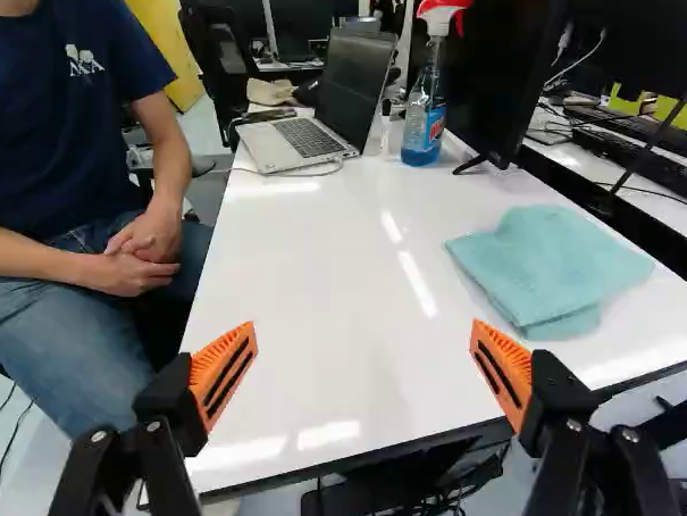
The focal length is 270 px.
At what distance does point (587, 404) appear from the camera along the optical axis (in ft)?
0.300

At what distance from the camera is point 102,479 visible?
0.092m

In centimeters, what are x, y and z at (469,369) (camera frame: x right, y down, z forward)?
(11.5, 10.2, 23.6)

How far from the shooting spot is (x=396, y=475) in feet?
2.291

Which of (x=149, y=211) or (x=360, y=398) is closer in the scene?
(x=360, y=398)

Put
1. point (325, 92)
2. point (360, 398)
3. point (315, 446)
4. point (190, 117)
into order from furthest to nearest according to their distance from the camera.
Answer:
point (190, 117) > point (325, 92) > point (360, 398) > point (315, 446)

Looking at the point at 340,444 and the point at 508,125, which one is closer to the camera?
the point at 340,444

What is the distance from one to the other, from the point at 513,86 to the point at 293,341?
49.7 cm

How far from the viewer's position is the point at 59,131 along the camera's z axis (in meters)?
0.481

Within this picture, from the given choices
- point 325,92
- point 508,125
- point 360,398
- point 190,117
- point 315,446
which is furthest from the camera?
point 190,117

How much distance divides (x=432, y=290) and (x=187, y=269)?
56.2 cm

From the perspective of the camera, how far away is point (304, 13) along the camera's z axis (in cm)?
150.2

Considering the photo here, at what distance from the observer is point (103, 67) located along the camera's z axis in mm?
494

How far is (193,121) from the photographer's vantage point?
11.382ft

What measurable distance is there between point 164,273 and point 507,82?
71.8 centimetres

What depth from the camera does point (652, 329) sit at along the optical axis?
0.257 m

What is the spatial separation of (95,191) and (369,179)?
0.568 meters

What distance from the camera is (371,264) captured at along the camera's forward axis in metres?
0.350

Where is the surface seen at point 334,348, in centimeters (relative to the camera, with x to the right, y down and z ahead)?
(-0.8, 8.7, 25.9)

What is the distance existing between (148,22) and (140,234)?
3.820 metres

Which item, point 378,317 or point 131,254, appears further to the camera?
point 131,254

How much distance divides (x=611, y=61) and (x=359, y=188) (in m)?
0.612

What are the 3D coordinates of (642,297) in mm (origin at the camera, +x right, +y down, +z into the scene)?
(350, 46, 289)
